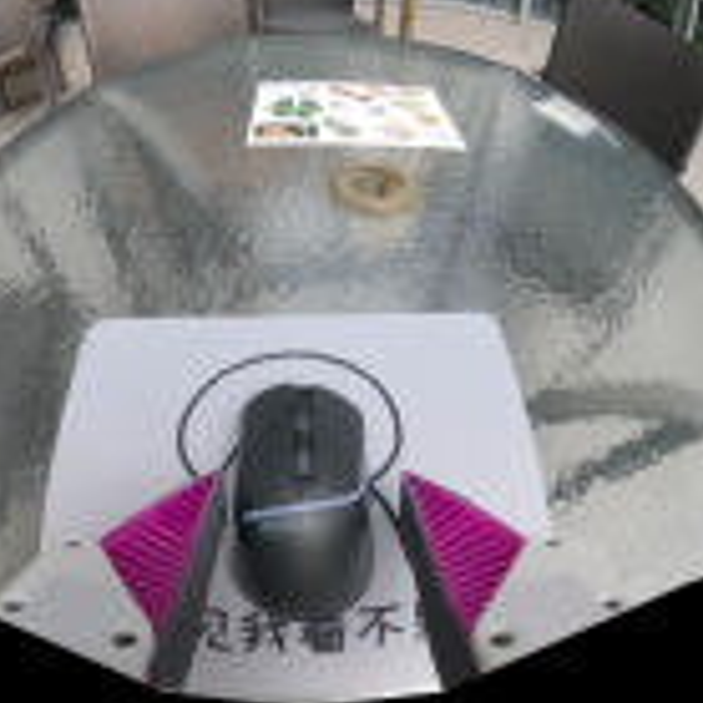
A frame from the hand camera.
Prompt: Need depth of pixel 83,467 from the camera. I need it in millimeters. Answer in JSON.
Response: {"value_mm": 203}

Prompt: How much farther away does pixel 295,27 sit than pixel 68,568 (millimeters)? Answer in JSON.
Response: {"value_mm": 1481}

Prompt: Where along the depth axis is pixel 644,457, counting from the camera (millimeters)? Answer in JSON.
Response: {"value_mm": 230}

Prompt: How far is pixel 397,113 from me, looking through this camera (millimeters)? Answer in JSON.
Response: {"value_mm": 426}

